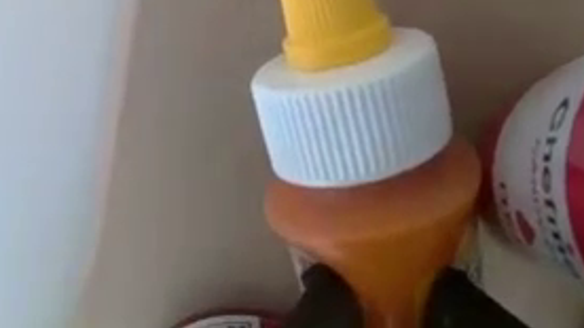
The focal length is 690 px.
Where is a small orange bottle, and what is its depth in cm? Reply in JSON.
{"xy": [371, 191], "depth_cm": 9.5}
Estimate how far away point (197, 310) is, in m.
0.130
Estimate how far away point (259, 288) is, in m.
0.128
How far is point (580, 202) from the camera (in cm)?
7.9
